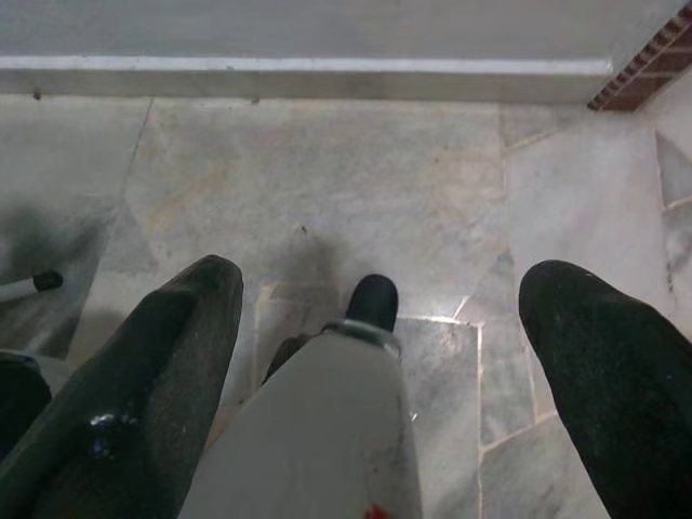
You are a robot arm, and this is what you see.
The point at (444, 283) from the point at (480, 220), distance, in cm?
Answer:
10.7 cm.
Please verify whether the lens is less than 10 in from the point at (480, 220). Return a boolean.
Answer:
False
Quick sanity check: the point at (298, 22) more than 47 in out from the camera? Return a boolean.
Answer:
False
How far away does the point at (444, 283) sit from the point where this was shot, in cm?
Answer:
63.6 cm.
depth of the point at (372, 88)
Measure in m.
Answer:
0.641 m.
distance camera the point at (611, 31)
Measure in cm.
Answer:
50.9 cm.
